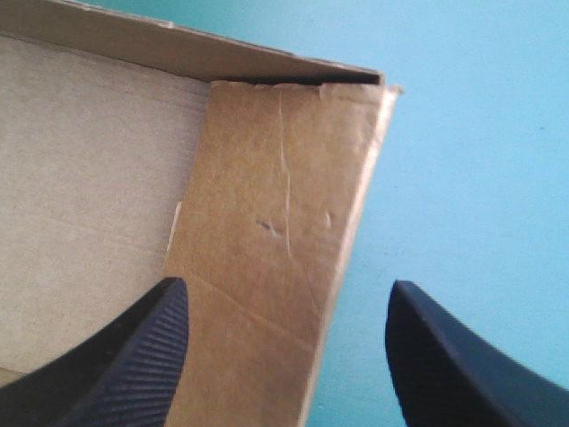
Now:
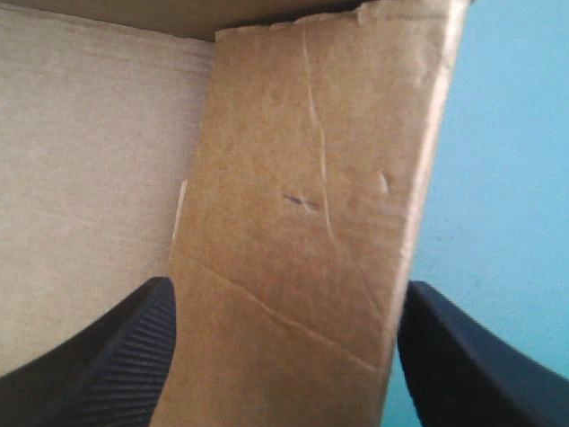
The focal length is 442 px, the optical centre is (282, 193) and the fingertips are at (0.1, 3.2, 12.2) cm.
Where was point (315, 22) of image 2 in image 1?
[289, 90]
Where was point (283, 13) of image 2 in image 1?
[265, 77]
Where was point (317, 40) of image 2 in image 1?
[289, 104]
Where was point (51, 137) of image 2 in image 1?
[62, 155]
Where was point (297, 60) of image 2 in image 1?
[274, 117]
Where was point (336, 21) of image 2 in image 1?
[304, 92]
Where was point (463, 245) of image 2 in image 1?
[403, 260]
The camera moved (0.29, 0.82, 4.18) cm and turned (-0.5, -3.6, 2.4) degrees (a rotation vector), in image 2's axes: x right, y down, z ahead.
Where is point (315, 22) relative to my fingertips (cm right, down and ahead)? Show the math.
In image 1: (289, 90)
Lens distortion: small
Without the rotation = (289, 90) rotated by (0.5, 3.6, -2.4) degrees = (312, 85)
Disparity in y = 85 - 22 = 63 px
Pixels from centre = 85 - 193 = -108 px
Depth = (focal length * move down - pixels from centre * move ahead) / disparity = (442 * 0.82 - (-108) * 4.18) / 63 = (362.44 - (-451.44)) / 63 = 813.88 / 63 = 12.9 cm
Right of the camera = (x - centre x) * depth / focal length = (315 - 282) * 12.9 / 442 = 1.0 cm
Down from the camera = (y - centre y) * depth / focal length = (22 - 193) * 12.9 / 442 = -5.0 cm
Offset = (right, down, depth) - fingertips = (1.0, -5.0, 12.9) - (0.1, 3.2, 12.2) = (0.9, -8.2, 0.7) cm
Between the fingers? no
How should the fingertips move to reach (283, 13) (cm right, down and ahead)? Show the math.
In image 1: (265, 77)
Lens distortion: small
Without the rotation = (265, 77) rotated by (0.5, 3.6, -2.4) degrees = (288, 73)
Disparity in y = 73 - 13 = 60 px
Pixels from centre = 73 - 193 = -120 px
Depth = (focal length * move down - pixels from centre * move ahead) / disparity = (442 * 0.82 - (-120) * 4.18) / 60 = (362.44 - (-501.6)) / 60 = 864.04 / 60 = 14.4 cm
Right of the camera = (x - centre x) * depth / focal length = (283 - 282) * 14.4 / 442 = 0.0 cm
Down from the camera = (y - centre y) * depth / focal length = (13 - 193) * 14.4 / 442 = -5.9 cm
Offset = (right, down, depth) - fingertips = (0.0, -5.9, 14.4) - (0.1, 3.2, 12.2) = (-0.1, -9.1, 2.2) cm
Between the fingers? no
